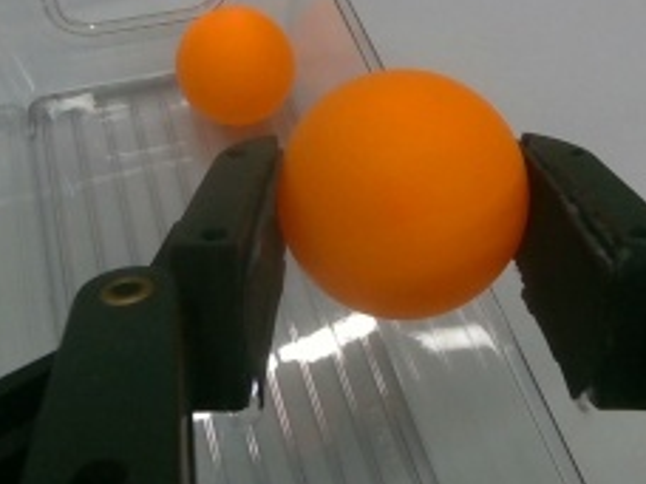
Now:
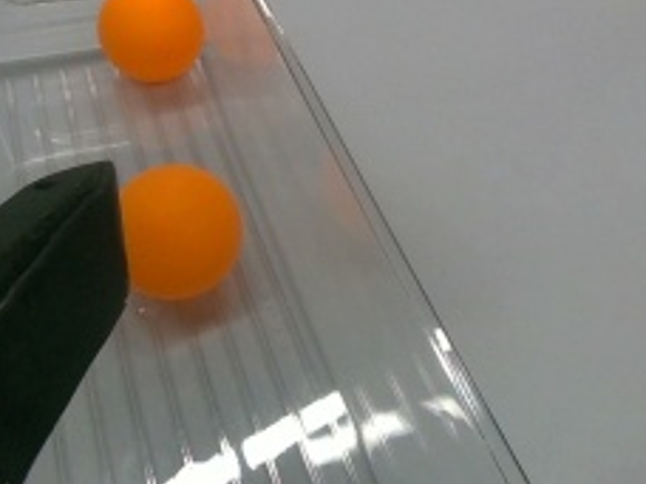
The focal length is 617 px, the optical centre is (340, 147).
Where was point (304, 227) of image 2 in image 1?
hidden
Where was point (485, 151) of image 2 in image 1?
hidden
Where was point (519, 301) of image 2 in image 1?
hidden
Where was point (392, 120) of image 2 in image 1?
hidden
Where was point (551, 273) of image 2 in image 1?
out of view
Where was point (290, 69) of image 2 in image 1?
hidden
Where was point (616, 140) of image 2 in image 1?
out of view
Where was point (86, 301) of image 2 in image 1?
on the gripper
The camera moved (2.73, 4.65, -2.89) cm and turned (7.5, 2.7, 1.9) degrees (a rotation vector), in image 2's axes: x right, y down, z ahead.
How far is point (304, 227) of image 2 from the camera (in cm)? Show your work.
Match in image 1: hidden, so can't triangulate
Estimated depth ≈ 22.2 cm
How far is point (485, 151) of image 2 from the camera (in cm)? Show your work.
Match in image 1: hidden, so can't triangulate
Estimated depth ≈ 26.1 cm
